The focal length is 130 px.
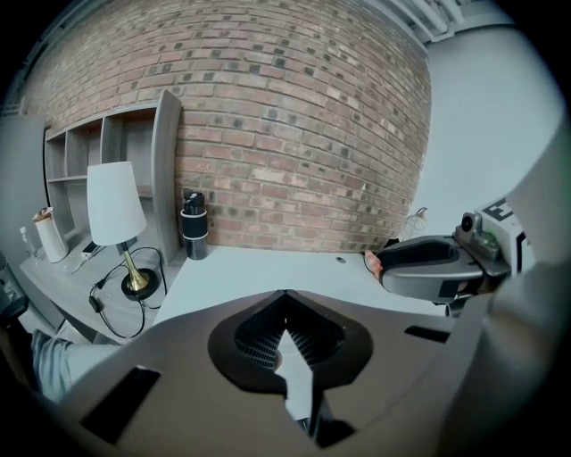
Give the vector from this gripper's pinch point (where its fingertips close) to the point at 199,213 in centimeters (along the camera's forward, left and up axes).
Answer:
(29.2, 28.7, 9.4)

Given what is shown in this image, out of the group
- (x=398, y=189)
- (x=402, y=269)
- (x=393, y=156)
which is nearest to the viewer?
(x=402, y=269)

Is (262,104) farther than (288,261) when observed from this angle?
No

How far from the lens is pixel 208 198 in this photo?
0.488 meters

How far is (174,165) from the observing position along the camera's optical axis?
397 mm

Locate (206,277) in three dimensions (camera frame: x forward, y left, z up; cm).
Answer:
(40.4, 26.2, -17.3)

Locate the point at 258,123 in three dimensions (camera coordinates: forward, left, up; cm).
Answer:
(41.1, 9.2, 36.8)

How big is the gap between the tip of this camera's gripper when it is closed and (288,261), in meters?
0.495

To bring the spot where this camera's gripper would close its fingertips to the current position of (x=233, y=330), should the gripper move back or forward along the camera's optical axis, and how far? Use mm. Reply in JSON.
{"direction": "back", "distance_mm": 61}

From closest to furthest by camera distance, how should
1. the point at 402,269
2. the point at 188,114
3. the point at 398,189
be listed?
1. the point at 402,269
2. the point at 188,114
3. the point at 398,189

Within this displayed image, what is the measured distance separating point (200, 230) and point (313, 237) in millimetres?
504

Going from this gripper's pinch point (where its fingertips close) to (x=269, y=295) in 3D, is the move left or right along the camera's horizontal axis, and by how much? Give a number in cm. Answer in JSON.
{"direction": "left", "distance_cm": 1.9}

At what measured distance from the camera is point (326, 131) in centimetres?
46.5

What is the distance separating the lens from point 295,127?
439 mm

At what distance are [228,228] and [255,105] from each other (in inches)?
19.55

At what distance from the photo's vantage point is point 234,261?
512 mm

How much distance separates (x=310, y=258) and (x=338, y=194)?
0.338 m

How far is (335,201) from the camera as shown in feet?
1.990

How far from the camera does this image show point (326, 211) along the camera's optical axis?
2.030ft

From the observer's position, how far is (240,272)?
0.465m

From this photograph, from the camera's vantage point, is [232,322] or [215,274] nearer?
[232,322]

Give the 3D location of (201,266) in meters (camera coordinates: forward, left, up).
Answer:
(0.440, 0.305, -0.149)

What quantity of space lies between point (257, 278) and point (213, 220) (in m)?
0.302

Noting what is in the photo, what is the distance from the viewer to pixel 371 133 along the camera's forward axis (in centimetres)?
49.3

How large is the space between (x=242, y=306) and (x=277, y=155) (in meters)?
0.511

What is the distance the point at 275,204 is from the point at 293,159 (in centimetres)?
19.6

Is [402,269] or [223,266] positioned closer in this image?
[402,269]
